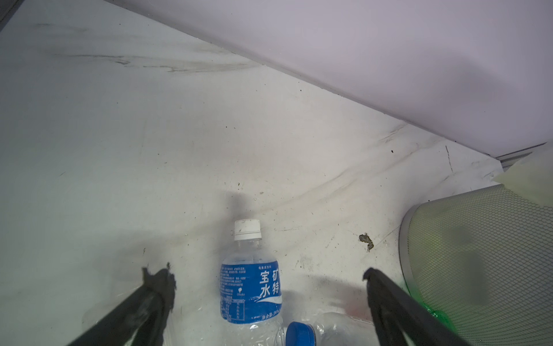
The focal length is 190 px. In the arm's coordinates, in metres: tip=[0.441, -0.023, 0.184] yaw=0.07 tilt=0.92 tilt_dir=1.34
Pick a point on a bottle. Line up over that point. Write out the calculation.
Bottle: pixel (250, 275)
Going straight down, the gripper lands at: (231, 269)
Gap right in the image ≈ 0.018 m
Gap up in the image ≈ -0.005 m
Image right, in the arm's axes = (cos(yaw), sin(yaw)) = (cos(0.07), sin(0.07)) = (0.998, 0.070)
Image up, in the arm's axes = (-sin(yaw), cos(yaw)) = (-0.070, 0.998)
Move = gap right × image right + gap up × image up = 0.018 × (0.998, 0.070) + (-0.005) × (-0.070, 0.998) = (0.018, -0.004) m
Goal = tip + move = (0.441, -0.023) + (0.018, -0.004) = (0.459, -0.027) m
Distance to move = √(0.018² + (-0.004)²) = 0.018 m
Lined up to begin with (within 0.02 m)? 0.018 < 0.02, so yes
